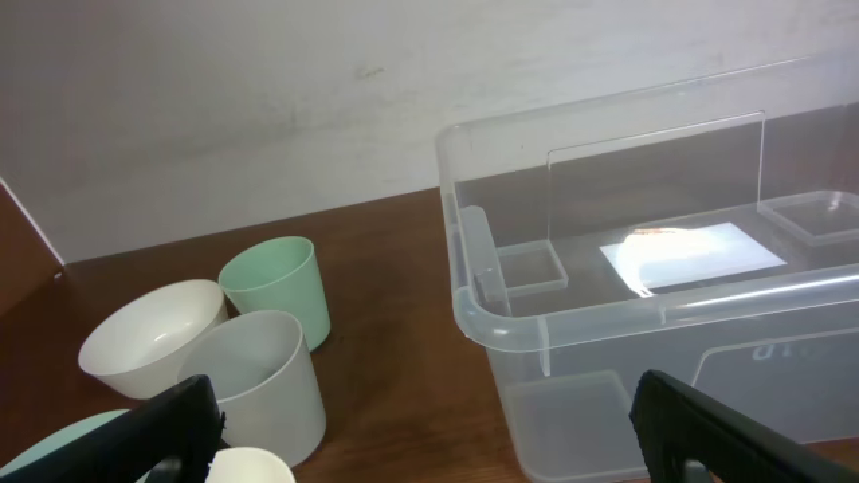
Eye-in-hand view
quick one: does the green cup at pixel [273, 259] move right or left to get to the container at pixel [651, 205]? right
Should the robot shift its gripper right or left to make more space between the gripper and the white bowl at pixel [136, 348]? right
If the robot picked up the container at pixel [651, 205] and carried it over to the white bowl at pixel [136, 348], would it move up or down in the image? down
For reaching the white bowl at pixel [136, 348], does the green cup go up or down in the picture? down
